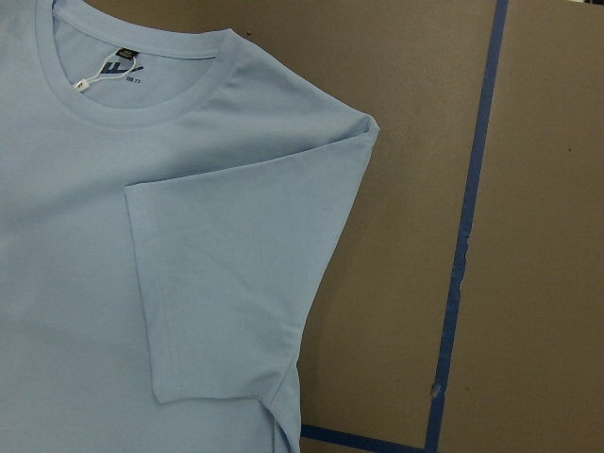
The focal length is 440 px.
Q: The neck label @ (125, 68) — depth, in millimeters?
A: roughly 389 mm
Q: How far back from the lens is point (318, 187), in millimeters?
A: roughly 359 mm
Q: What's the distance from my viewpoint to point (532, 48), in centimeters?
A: roughly 37.8 cm
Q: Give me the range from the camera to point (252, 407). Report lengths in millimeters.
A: roughly 345 mm
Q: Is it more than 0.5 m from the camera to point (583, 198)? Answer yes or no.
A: no
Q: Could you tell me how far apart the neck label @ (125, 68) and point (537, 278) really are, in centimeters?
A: roughly 39.5 cm
